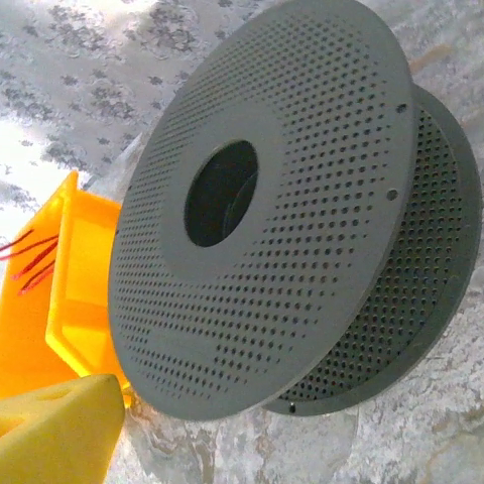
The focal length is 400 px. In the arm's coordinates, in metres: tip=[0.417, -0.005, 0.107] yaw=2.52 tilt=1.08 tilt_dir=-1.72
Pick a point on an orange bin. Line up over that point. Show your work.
Orange bin: at (50, 333)
Going straight down, the gripper lands at: (451, 406)
Error right in the image ≈ -0.209 m
Error up in the image ≈ 0.050 m
Image right, in the arm's axes = (cos(yaw), sin(yaw)) = (cos(2.52), sin(2.52)) = (-0.813, 0.582)
Image up, in the arm's axes = (-sin(yaw), cos(yaw)) = (-0.582, -0.813)
Move = error right * image right + error up * image up = -0.209 * (-0.813, 0.582) + 0.050 * (-0.582, -0.813) = (0.141, -0.162) m
Goal = tip + move = (0.417, -0.005) + (0.141, -0.162) = (0.558, -0.167) m
Distance to move = sqrt(0.141^2 + (-0.162)^2) = 0.215 m
Already lined up (within 0.02 m)? 0.215 >= 0.02, so no
